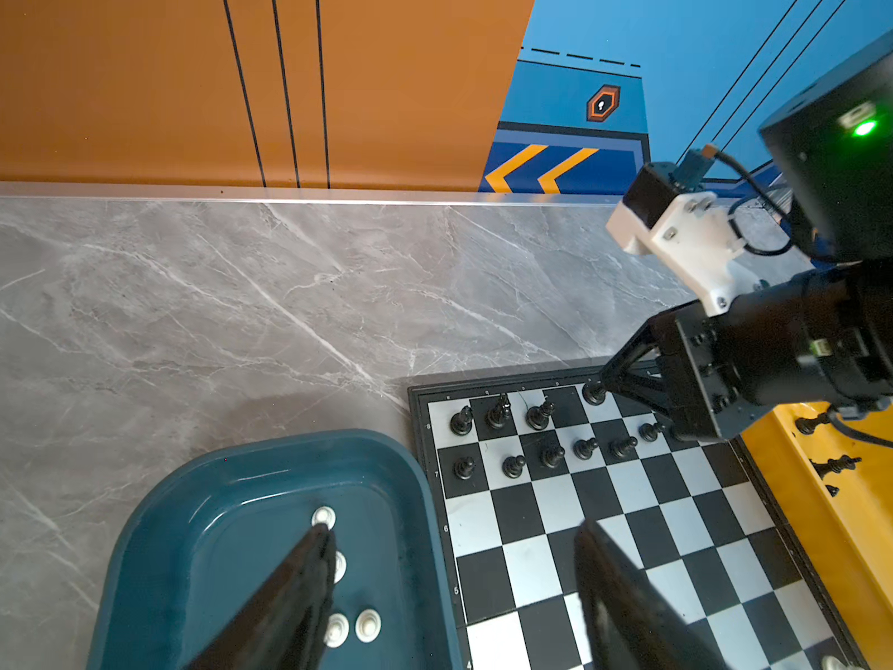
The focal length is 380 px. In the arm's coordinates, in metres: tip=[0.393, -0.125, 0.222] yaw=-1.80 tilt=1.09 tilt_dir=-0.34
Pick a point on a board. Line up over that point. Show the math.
Board: pixel (679, 501)
Where the gripper would land: (385, 588)
Offset right in the picture ≈ 0.239 m
Offset up in the picture ≈ 0.058 m
Picture right, in the arm's axes = (cos(yaw), sin(yaw)) = (cos(-1.80), sin(-1.80)) = (-0.227, -0.974)
Picture up, in the arm's axes = (-sin(yaw), cos(yaw)) = (0.974, -0.227)
Move = offset right × picture right + offset up × picture up = 0.239 × (-0.227, -0.974) + 0.058 × (0.974, -0.227) = (0.002, -0.246) m
New position = tip + move = (0.393, -0.125) + (0.002, -0.246) = (0.395, -0.371) m
Distance to move = √(0.002² + (-0.246)²) = 0.246 m
Lined up before moving (within 0.02 m)? 0.246 ≥ 0.02, so no
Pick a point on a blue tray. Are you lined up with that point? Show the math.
Blue tray: pixel (221, 520)
Where the gripper would land: (385, 588)
Offset right in the picture ≈ -0.113 m
Offset up in the picture ≈ 0.035 m
Picture right, in the arm's axes = (cos(yaw), sin(yaw)) = (cos(-1.80), sin(-1.80)) = (-0.227, -0.974)
Picture up, in the arm's axes = (-sin(yaw), cos(yaw)) = (0.974, -0.227)
Move = offset right × picture right + offset up × picture up = -0.113 × (-0.227, -0.974) + 0.035 × (0.974, -0.227) = (0.060, 0.102) m
New position = tip + move = (0.393, -0.125) + (0.060, 0.102) = (0.453, -0.023) m
Distance to move = √(0.060² + 0.102²) = 0.118 m
Lined up (within 0.02 m)? 0.118 ≥ 0.02, so no
